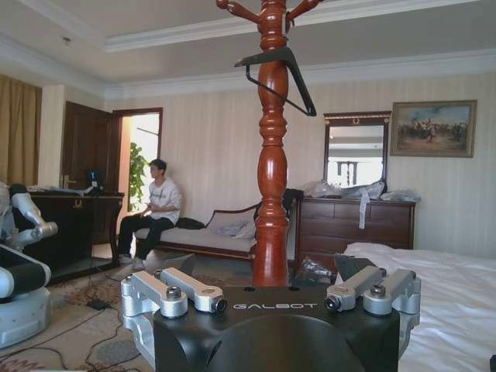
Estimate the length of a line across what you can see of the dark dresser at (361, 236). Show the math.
True size ~ 114.1 cm
Edges: (296, 234), (413, 238)
Size in pixels = sqrt((413 - 296)**2 + (238 - 234)**2) = 117 px
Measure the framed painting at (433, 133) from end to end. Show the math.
True size ~ 60.4 cm
Edges: (433, 101), (433, 156)
Size in pixels = 156 - 101 = 55 px
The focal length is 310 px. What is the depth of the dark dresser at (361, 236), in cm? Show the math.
Depth = focal length * true size / size in pixels = 310 * 114.1 / 117 = 302.3 cm
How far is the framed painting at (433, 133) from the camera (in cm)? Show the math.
Depth = focal length * true size / size in pixels = 310 * 60.4 / 55 = 340.4 cm
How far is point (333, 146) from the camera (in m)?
3.65
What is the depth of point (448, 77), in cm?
333.1
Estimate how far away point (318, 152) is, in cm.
372.8
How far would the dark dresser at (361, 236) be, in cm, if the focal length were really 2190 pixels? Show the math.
Depth = focal length * true size / size in pixels = 2190 * 114.1 / 117 = 2135.7 cm
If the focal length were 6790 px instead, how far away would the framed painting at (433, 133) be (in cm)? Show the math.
Depth = focal length * true size / size in pixels = 6790 * 60.4 / 55 = 7456.7 cm
